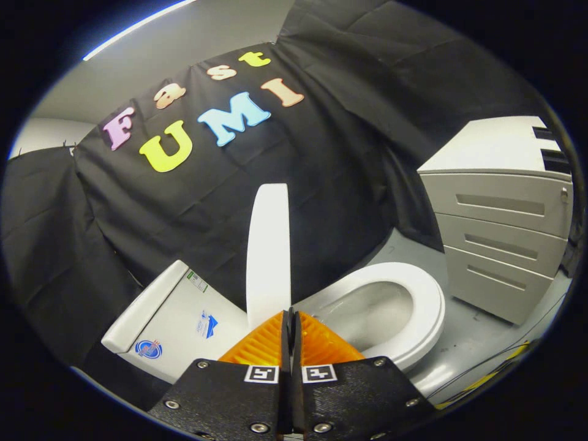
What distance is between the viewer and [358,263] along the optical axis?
1186mm

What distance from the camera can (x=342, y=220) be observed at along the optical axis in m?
1.15

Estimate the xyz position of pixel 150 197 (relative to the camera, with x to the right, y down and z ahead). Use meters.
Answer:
(-0.786, -0.154, 0.898)

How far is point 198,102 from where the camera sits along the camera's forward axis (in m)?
0.96

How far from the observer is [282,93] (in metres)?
1.06

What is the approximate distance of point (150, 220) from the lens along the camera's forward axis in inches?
35.20

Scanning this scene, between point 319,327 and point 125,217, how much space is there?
121.6cm

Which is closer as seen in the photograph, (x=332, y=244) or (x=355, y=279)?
(x=355, y=279)

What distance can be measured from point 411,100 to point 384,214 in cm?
84.5

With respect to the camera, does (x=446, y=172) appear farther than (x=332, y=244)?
No

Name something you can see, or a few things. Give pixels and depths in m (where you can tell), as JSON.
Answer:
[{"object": "grey drawer cabinet", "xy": [500, 233]}, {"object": "raised toilet lid", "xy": [267, 251]}, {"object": "seat", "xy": [424, 306], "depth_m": 0.274}]

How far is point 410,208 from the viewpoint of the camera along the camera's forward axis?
1.08 metres

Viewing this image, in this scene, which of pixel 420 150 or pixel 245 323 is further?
pixel 420 150

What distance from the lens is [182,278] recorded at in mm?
401

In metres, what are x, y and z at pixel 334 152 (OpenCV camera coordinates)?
(0.246, -0.478, 1.141)

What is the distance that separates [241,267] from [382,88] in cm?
133.8

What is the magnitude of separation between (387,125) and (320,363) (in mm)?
1133

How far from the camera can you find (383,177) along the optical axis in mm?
1161
